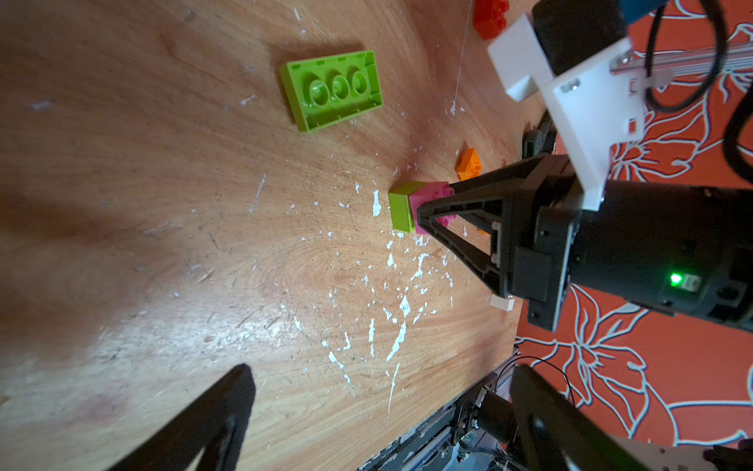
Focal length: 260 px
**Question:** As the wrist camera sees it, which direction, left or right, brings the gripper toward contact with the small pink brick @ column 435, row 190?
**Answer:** right

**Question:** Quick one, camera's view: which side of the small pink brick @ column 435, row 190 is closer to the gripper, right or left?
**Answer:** left

